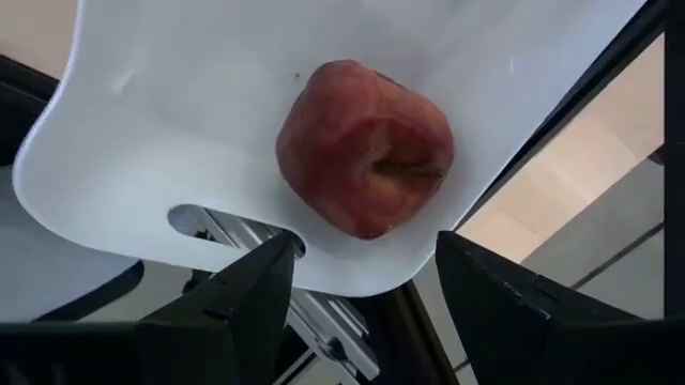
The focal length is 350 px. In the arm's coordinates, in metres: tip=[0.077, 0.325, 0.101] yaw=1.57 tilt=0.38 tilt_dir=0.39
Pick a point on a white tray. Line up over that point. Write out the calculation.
White tray: at (161, 118)
Going straight down, the gripper lands at: (360, 200)
Offset right in the image ≈ -0.086 m
Offset up in the image ≈ 0.002 m
Image right, in the arm's axes = (cos(yaw), sin(yaw)) = (cos(1.57), sin(1.57)) = (0.001, 1.000)
Image up, in the arm's axes = (-sin(yaw), cos(yaw)) = (-1.000, 0.001)
Move = offset right × image right + offset up × image up = -0.086 × (0.001, 1.000) + 0.002 × (-1.000, 0.001) = (-0.002, -0.086) m
New position = tip + move = (0.077, 0.325) + (-0.002, -0.086) = (0.075, 0.239) m
Length of the move = √((-0.002)² + (-0.086)²) = 0.086 m
Lined up before the move (within 0.02 m)? 0.086 ≥ 0.02, so no
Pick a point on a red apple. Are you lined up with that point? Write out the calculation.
Red apple: at (365, 147)
Going straight down, the gripper lands at: (360, 200)
Offset right in the image ≈ 0.002 m
Offset up in the image ≈ 0.019 m
Image right, in the arm's axes = (cos(yaw), sin(yaw)) = (cos(1.57), sin(1.57)) = (0.001, 1.000)
Image up, in the arm's axes = (-sin(yaw), cos(yaw)) = (-1.000, 0.001)
Move = offset right × image right + offset up × image up = 0.002 × (0.001, 1.000) + 0.019 × (-1.000, 0.001) = (-0.019, 0.002) m
New position = tip + move = (0.077, 0.325) + (-0.019, 0.002) = (0.058, 0.327) m
Length of the move = √((-0.019)² + 0.002²) = 0.019 m
Lined up (within 0.02 m)? 0.019 < 0.02, so yes
